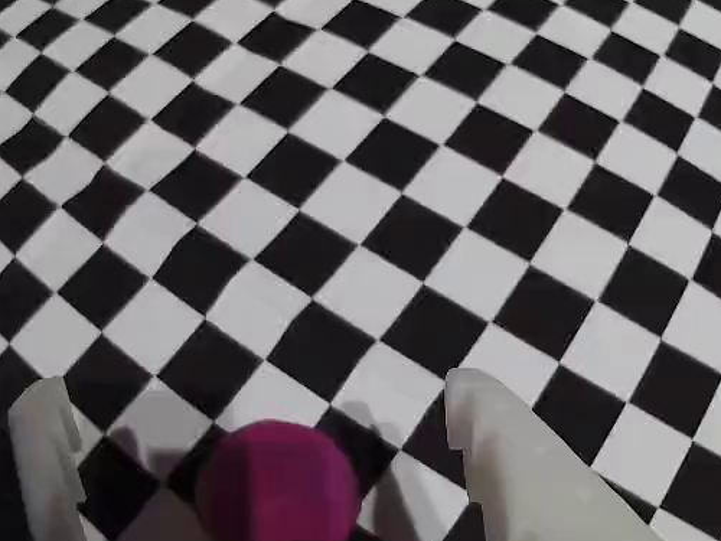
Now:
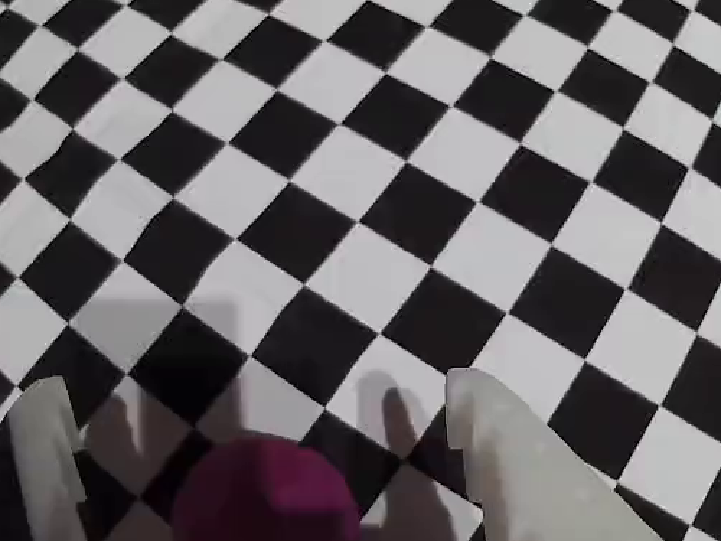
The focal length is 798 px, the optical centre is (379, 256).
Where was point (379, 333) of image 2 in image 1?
[378, 340]
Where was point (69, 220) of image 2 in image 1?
[103, 242]
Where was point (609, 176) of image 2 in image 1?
[581, 204]
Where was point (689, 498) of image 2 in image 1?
[657, 484]
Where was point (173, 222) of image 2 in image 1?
[196, 245]
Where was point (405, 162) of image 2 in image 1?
[401, 193]
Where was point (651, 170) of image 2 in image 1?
[619, 198]
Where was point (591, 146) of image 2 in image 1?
[566, 178]
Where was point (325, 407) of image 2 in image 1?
[330, 403]
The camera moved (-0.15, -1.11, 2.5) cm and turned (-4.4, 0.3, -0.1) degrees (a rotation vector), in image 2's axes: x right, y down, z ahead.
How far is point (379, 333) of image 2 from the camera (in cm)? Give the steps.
In image 1: (378, 340)
Lens distortion: small
Corrected for the turn = (378, 340) rotated by (4.4, -0.3, 0.1) degrees = (374, 278)
Disparity in y = 278 - 333 = -55 px
Pixels from centre = 278 - 256 = 22 px
Depth = (focal length × move down - pixels from centre × move ahead) / disparity = (798 × (-1.11) - 22 × 2.5) / (-55) = (-885.78 - 55) / (-55) = -940.78 / (-55) = 17.1 cm
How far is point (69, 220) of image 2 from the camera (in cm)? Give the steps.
In image 1: (103, 242)
Lens distortion: too large to triangulate
Depth by eye ≈ 18.4 cm
